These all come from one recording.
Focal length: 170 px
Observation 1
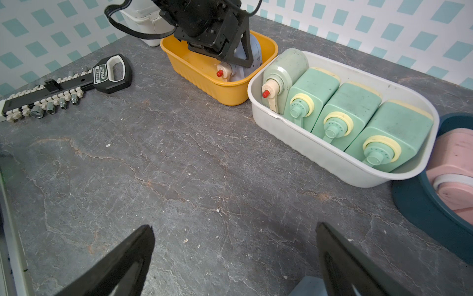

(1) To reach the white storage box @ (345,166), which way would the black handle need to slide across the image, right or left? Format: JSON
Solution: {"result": "right"}
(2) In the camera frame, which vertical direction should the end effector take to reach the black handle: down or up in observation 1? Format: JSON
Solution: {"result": "up"}
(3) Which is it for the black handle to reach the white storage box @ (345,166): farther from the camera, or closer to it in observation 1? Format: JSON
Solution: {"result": "closer"}
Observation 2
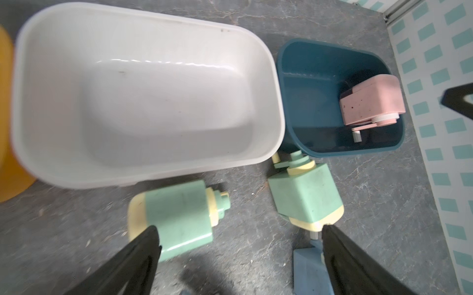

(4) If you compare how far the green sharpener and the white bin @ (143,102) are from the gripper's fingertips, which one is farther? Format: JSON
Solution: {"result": "white bin"}
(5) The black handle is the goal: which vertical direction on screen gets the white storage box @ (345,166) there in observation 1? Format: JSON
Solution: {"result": "up"}
